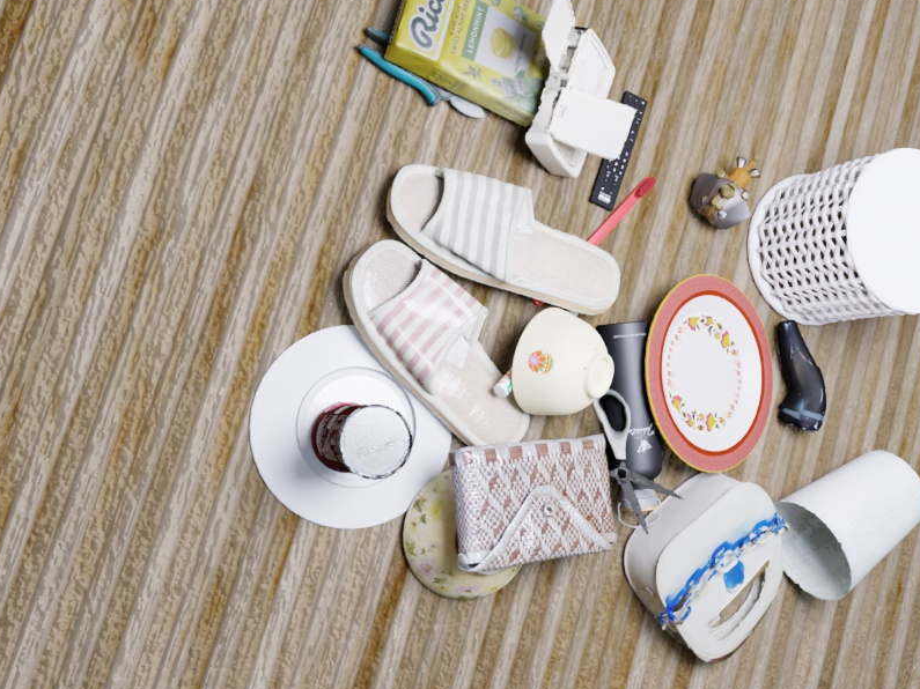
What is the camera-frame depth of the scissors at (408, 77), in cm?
111.9
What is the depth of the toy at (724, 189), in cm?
125.2
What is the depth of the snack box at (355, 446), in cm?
101.3
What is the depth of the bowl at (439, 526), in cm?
110.9
